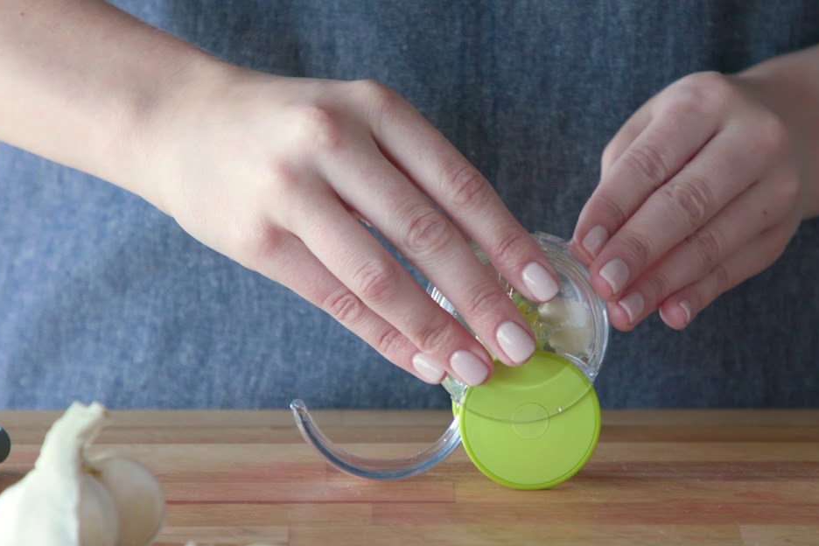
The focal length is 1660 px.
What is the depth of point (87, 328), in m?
0.79
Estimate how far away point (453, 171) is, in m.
0.59
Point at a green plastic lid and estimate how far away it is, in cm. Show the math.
Position in the image: (531, 423)
Edge pixels: (468, 454), (595, 391)
Span in pixels = √((595 − 468)² + (454 − 391)²) = 142 px
Actual span ≈ 5.2 cm
Depth = focal length × actual span / span in pixels = 1660 × 5.2 / 142 = 60.8 cm
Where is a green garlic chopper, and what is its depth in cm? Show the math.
Position in the image: (514, 398)
Edge pixels: (375, 479), (608, 326)
Span in pixels = √((608 − 375)² + (479 − 326)²) = 279 px
Actual span ≈ 10.3 cm
Depth = focal length × actual span / span in pixels = 1660 × 10.3 / 279 = 61.3 cm
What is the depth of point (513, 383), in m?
0.61
